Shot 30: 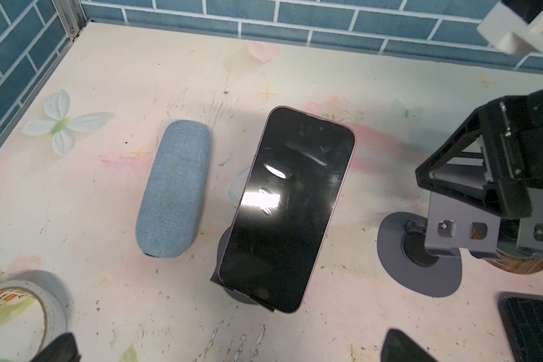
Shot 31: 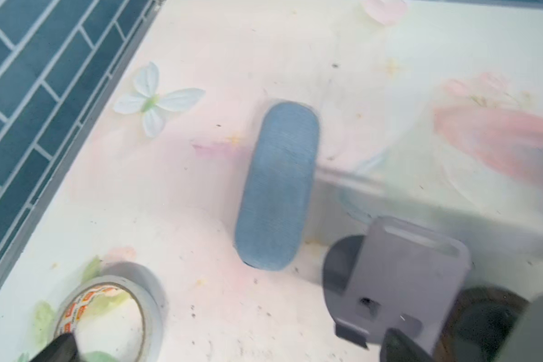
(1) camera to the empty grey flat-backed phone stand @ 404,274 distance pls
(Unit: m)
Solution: 0.191 m
